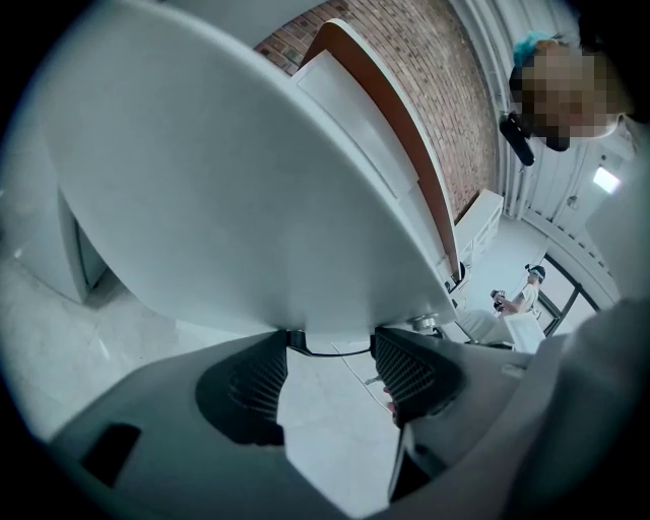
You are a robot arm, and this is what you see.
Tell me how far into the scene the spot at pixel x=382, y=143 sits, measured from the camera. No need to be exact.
Approx. 23 centimetres.
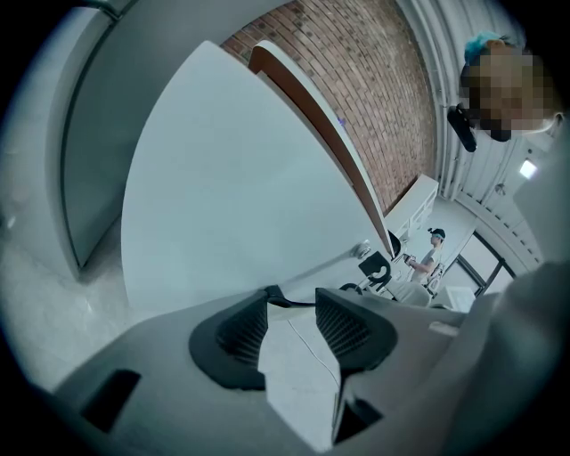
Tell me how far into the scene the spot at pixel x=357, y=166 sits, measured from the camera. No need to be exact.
Approx. 22 centimetres.
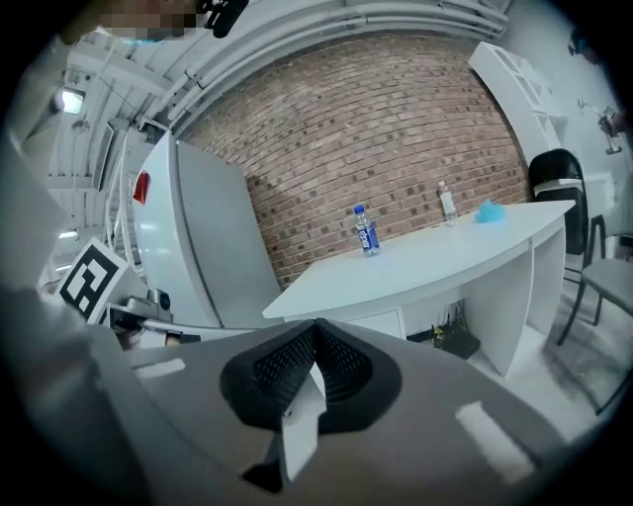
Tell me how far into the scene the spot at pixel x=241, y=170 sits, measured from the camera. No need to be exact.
Approx. 90 centimetres.
